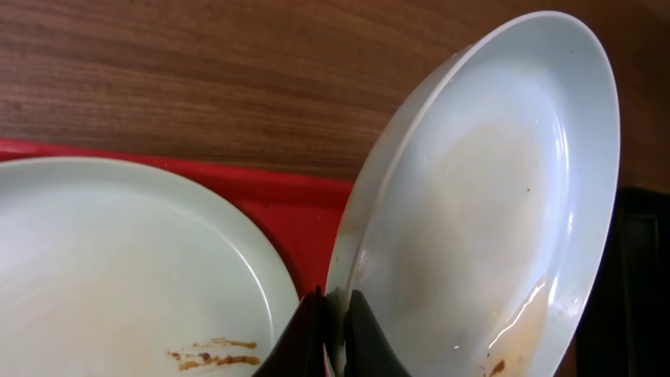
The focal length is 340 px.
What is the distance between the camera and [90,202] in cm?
14.7

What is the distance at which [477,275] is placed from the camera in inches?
5.91

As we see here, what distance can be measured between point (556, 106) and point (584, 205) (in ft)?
0.208

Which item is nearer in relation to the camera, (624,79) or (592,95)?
(592,95)

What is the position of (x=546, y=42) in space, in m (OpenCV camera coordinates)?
(0.078, -0.055, 0.125)

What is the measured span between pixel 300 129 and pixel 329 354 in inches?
5.72

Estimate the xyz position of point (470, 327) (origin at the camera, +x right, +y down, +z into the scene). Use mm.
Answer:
(61, 63, 154)

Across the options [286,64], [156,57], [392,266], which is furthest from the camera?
[286,64]

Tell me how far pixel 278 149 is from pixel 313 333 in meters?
0.141

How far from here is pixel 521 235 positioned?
0.546 feet

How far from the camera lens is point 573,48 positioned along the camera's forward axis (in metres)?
0.130

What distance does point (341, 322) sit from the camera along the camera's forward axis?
8.1 cm

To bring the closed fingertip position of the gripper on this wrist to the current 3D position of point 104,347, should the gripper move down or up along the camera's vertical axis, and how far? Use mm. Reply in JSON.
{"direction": "down", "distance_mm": 35}

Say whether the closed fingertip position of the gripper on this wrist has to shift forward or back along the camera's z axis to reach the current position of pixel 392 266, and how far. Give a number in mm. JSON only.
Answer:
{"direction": "forward", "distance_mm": 22}

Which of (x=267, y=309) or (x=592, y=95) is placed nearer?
(x=592, y=95)

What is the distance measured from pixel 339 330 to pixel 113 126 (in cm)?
14.5

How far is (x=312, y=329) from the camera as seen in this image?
0.232 ft

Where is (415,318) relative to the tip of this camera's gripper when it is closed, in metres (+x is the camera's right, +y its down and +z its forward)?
(0.031, 0.016, 0.035)

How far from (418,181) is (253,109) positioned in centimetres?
11.4

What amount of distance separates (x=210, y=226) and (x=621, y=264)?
13.53 inches

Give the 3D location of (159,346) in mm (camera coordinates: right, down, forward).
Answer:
(-82, 73, 156)

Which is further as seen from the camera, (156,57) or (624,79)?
(624,79)

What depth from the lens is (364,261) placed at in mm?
109

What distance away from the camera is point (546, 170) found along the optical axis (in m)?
0.167

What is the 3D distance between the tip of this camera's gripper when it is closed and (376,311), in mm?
27

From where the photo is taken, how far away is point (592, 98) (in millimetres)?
150

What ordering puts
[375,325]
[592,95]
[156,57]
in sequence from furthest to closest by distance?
[156,57]
[592,95]
[375,325]
